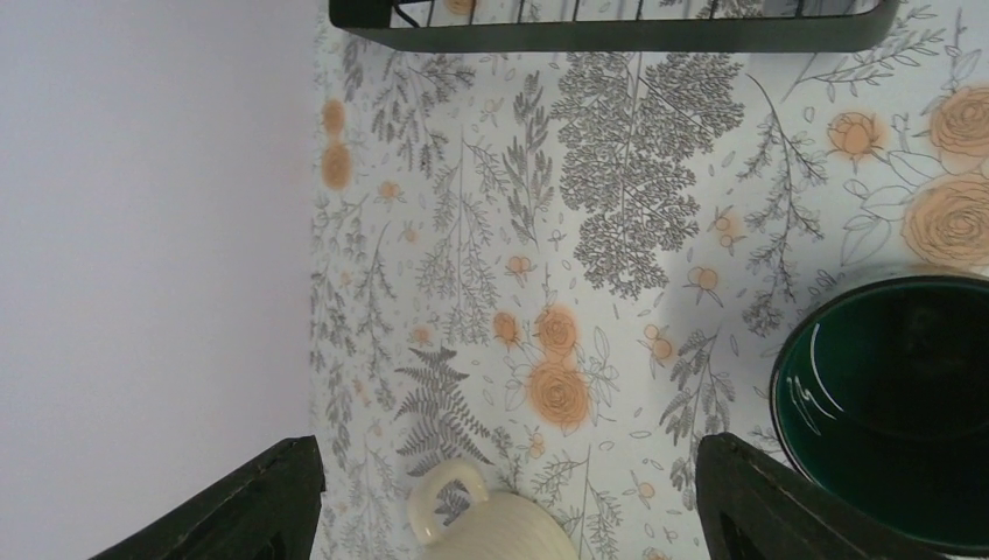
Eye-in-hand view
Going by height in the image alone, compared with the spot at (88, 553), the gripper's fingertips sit higher.
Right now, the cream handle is 27 cm from the gripper tips.
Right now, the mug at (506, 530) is 26 cm from the gripper tips.
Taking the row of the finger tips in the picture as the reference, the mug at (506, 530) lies below it.
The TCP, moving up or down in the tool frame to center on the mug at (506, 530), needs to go 21 cm down.
